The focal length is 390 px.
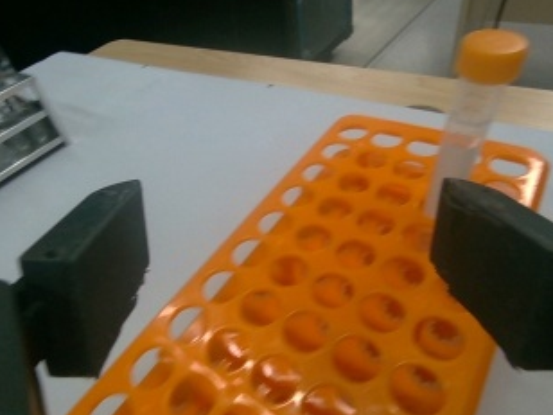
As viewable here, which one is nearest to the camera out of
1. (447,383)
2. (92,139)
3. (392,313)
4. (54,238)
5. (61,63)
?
(54,238)

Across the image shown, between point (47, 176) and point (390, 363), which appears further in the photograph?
point (47, 176)

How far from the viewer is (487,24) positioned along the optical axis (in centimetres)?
128.1

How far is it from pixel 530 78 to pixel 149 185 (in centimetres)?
177.9

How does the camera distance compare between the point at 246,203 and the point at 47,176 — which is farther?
the point at 47,176

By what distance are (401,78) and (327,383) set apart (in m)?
0.375

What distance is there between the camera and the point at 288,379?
14.4 centimetres

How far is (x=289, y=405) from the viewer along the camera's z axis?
138 millimetres

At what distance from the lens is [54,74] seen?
530mm

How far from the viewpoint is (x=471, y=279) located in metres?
0.091

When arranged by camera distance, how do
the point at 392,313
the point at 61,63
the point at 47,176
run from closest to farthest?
the point at 392,313 → the point at 47,176 → the point at 61,63

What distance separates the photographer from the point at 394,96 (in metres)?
0.405

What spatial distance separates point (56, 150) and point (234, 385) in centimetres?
33.7

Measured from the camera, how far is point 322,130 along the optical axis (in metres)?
0.342

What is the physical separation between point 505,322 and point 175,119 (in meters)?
0.363

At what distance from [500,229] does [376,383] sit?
0.082m

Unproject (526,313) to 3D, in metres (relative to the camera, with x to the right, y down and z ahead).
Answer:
(0.048, 0.020, 0.076)

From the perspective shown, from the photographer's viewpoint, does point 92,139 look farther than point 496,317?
Yes

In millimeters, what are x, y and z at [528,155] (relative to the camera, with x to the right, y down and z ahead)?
(135, -28, 213)

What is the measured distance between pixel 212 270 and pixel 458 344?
10.8cm

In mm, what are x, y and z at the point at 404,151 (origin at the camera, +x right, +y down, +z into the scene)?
(75, -33, 231)

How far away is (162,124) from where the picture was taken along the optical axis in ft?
1.273

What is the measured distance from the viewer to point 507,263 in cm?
8.0
